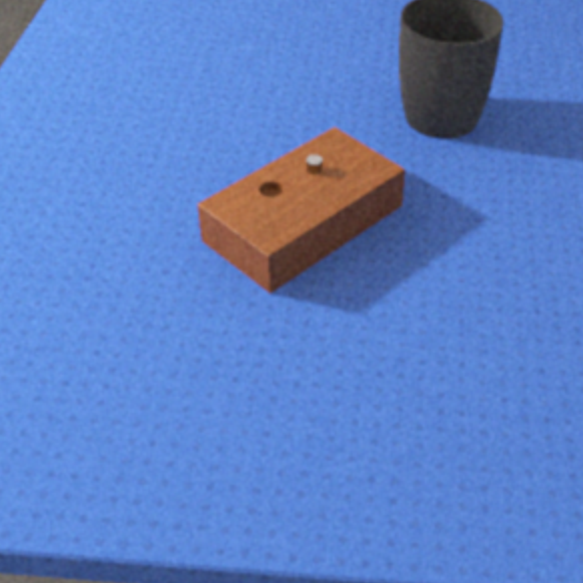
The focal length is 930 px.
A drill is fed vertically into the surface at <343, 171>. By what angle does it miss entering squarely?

0 degrees

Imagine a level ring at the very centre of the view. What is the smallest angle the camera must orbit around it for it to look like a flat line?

46 degrees

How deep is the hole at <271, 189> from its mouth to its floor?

0.8 centimeters

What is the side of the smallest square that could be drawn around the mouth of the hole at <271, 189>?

2.1 centimeters

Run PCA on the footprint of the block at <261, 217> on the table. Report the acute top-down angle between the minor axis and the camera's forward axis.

43 degrees

